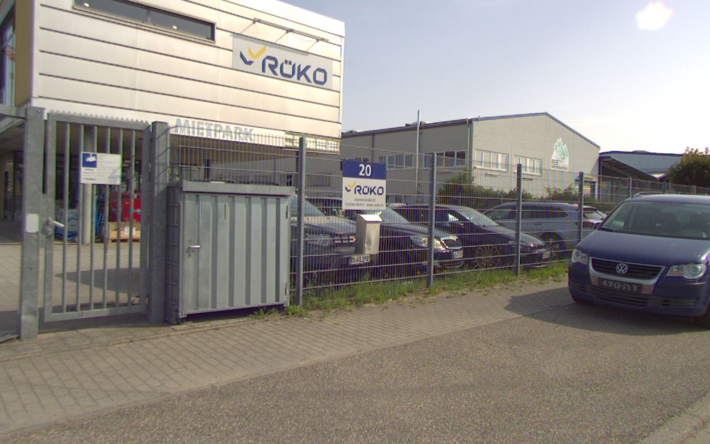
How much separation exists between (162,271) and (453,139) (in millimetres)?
34167

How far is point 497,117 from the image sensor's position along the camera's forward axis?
126 feet

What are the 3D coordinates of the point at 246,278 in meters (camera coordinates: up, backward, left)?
(-0.63, -6.08, 1.26)

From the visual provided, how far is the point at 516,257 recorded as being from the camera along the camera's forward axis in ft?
33.1

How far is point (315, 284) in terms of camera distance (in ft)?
23.5

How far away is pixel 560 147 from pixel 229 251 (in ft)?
143

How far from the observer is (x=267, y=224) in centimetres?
627

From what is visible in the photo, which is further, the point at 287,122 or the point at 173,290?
the point at 287,122

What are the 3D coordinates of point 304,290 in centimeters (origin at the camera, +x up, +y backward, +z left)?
(-85, -680, 66)

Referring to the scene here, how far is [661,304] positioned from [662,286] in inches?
28.8

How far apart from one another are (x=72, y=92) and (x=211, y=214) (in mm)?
10133

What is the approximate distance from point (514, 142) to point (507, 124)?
1572 millimetres

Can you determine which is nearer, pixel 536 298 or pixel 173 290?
pixel 173 290

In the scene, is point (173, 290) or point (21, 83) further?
point (21, 83)

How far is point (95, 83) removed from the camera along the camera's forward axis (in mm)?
13878

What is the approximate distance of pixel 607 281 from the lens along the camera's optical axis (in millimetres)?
6823

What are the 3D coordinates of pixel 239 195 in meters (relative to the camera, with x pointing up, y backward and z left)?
(0.33, -6.92, 1.53)

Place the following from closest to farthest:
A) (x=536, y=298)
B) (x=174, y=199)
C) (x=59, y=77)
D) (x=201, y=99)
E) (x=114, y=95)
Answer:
(x=174, y=199), (x=536, y=298), (x=59, y=77), (x=114, y=95), (x=201, y=99)

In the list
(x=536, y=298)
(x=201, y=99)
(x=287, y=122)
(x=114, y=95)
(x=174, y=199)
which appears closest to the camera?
(x=174, y=199)

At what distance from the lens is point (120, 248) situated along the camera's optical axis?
542 cm

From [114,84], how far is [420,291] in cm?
1080

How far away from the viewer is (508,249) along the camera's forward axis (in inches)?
414

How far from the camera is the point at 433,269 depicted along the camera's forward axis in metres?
8.28
